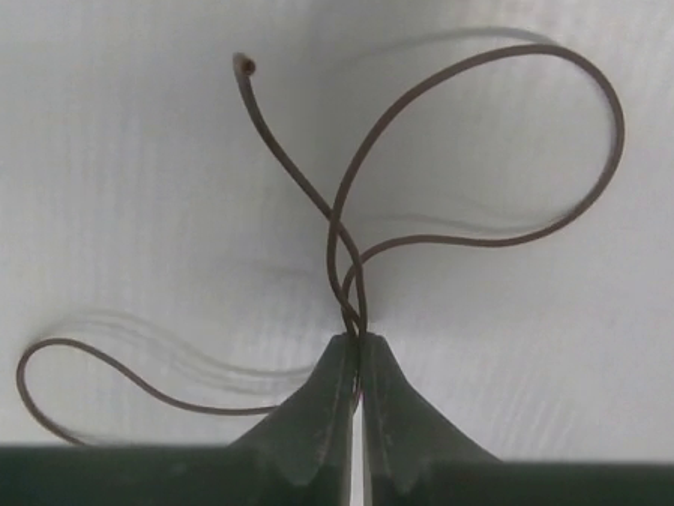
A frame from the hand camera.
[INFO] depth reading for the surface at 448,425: 8.8 centimetres.
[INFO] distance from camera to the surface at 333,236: 14.6 centimetres.
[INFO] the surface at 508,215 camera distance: 14.1 centimetres.
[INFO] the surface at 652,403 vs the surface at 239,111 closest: The surface at 239,111.
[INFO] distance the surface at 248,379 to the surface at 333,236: 5.2 centimetres.
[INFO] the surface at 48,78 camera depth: 13.3 centimetres.
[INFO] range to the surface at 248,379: 16.8 centimetres.
